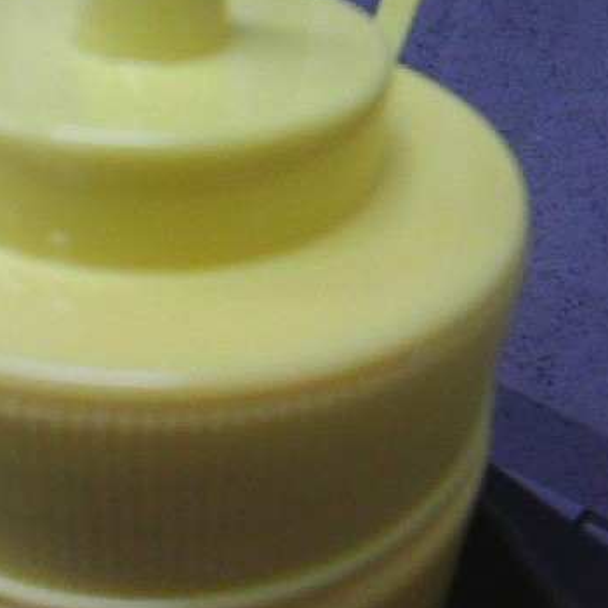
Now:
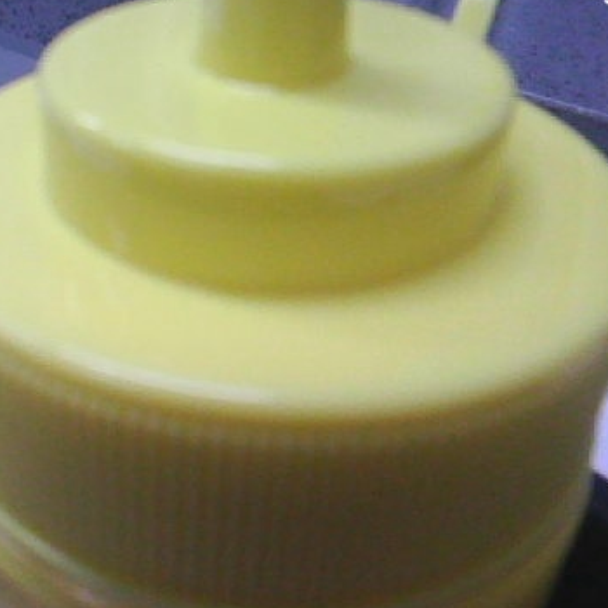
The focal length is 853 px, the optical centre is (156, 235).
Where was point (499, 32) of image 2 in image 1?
hidden
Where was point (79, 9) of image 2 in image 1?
hidden
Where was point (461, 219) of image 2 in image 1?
moved
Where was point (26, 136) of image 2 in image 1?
moved
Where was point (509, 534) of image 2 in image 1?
on the gripper
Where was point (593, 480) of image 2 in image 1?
on the gripper
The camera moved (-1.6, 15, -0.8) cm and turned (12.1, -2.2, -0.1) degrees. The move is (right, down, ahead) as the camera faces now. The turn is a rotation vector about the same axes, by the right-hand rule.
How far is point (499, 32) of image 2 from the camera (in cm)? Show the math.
Match in image 1: hidden, so can't triangulate
Estimated depth ≈ 35.6 cm
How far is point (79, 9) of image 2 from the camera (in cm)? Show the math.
Match in image 1: hidden, so can't triangulate
Estimated depth ≈ 37.7 cm
